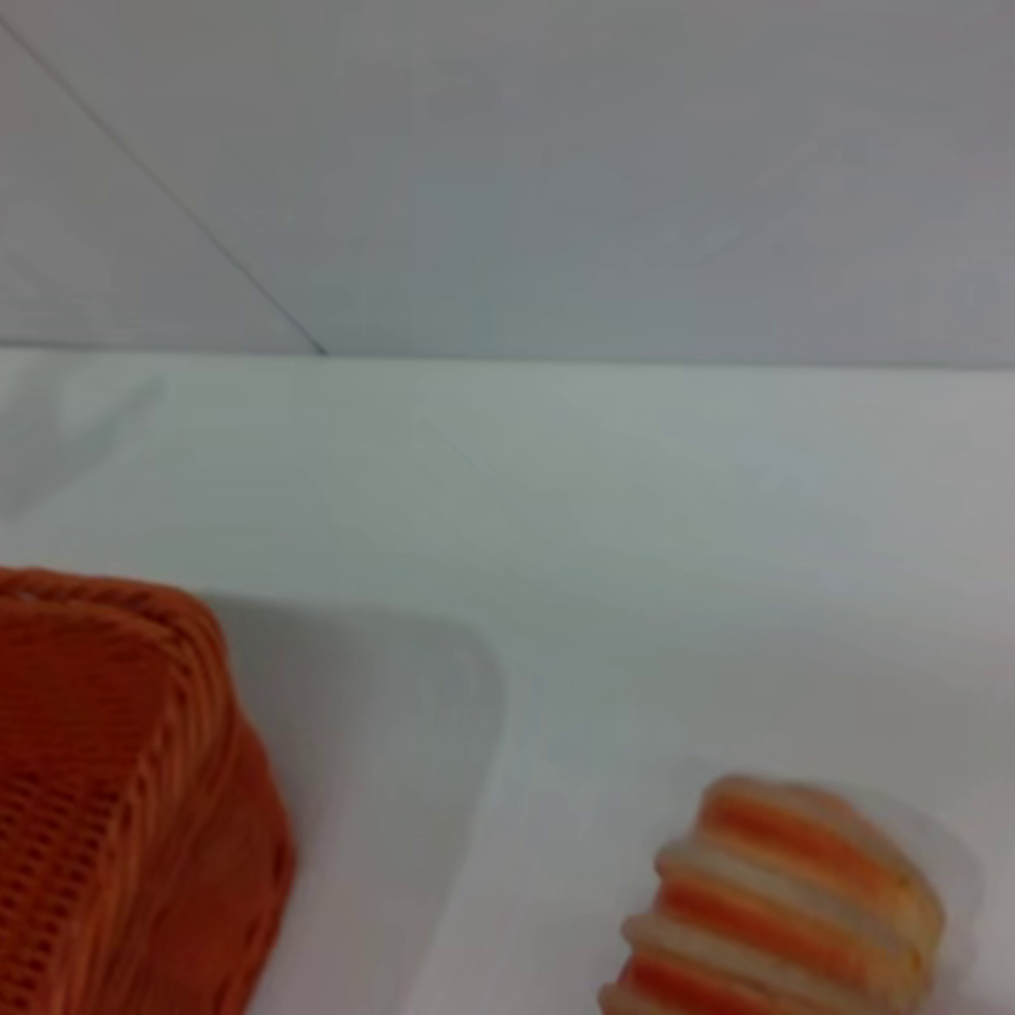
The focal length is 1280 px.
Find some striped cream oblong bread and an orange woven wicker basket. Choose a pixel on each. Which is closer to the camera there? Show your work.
Striped cream oblong bread: pixel (789, 910), depth ≈ 28.9 cm
Orange woven wicker basket: pixel (11, 808), depth ≈ 45.6 cm
Compare the depths: 28.9 < 45.6
Closer: striped cream oblong bread
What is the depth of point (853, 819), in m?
0.32
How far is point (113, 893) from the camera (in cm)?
29.7
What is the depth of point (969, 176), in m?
0.31
